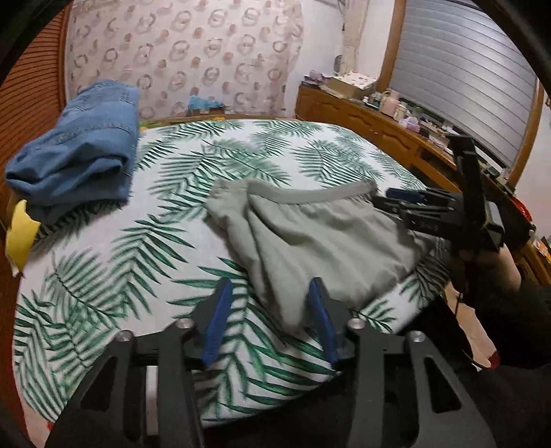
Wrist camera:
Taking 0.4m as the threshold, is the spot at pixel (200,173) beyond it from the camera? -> nope
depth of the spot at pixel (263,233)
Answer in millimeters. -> 167mm
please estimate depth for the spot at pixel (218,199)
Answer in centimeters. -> 19.9cm
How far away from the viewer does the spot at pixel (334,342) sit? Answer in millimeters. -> 71mm
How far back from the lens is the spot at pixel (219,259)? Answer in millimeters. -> 166mm
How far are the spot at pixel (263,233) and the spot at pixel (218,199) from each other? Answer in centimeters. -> 6.3cm
